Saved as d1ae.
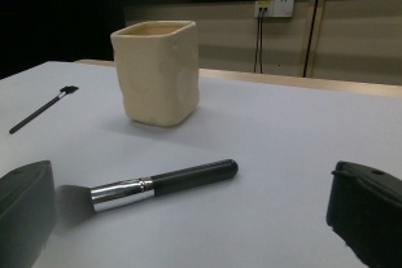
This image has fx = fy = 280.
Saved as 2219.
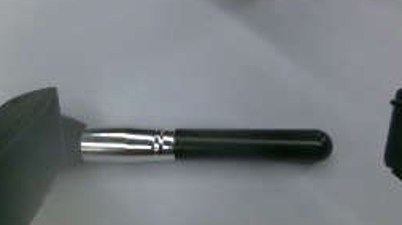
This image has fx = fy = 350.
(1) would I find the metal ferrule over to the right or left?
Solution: left
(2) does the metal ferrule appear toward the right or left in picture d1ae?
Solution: left
